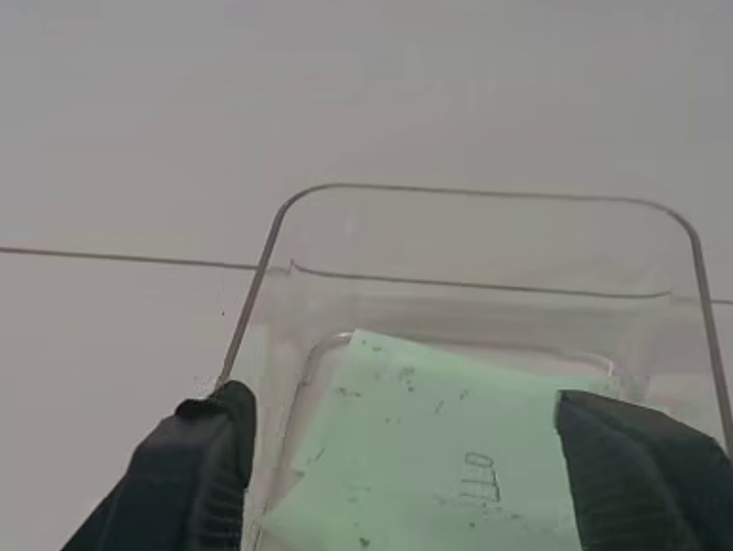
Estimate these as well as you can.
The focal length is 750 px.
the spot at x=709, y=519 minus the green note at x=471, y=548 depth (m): -0.110
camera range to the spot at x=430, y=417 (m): 0.208
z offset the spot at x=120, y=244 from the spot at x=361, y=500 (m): 0.087
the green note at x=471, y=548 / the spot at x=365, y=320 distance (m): 0.089
